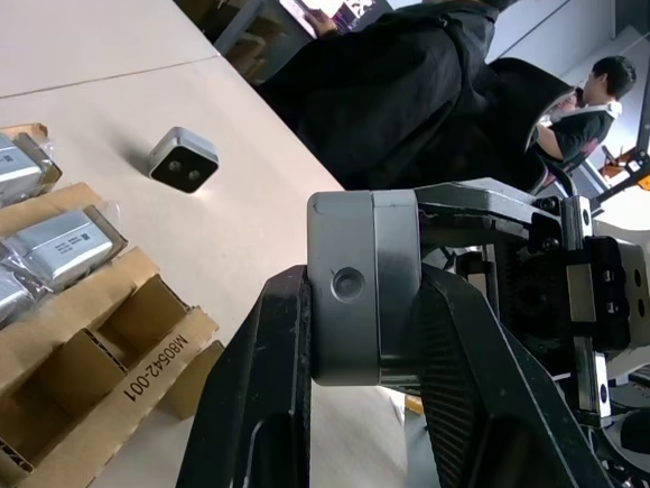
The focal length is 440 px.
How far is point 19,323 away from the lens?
0.519 feet

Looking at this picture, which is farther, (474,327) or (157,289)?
(157,289)

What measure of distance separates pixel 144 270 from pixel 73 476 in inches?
3.86

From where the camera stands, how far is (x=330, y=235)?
93 millimetres

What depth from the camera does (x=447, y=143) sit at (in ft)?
2.906

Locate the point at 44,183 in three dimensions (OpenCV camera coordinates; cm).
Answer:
(-12.9, -2.8, 20.0)

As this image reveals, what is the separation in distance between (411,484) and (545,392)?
0.321m

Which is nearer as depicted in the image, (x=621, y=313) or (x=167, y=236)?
(x=621, y=313)

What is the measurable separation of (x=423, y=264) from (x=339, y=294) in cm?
2.0

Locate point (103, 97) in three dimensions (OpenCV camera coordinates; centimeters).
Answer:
(-17.1, -11.4, 33.9)

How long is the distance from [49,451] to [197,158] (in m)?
0.229

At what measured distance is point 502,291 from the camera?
6.05 inches

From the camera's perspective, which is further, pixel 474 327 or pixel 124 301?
pixel 124 301

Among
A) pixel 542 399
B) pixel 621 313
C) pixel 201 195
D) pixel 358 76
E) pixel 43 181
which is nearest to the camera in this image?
pixel 542 399

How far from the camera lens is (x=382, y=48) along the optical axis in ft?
2.583

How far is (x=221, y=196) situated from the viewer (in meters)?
0.383

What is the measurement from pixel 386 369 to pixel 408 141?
0.801 meters

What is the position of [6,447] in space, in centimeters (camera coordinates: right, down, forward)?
(-9.5, 6.0, 12.8)

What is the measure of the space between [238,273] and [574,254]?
240 mm

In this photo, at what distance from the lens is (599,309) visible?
5.56 inches

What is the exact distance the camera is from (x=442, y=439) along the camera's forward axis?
0.072 meters

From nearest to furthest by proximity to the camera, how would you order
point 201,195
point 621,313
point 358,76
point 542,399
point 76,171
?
point 542,399, point 621,313, point 76,171, point 201,195, point 358,76

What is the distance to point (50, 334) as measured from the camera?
6.50 inches
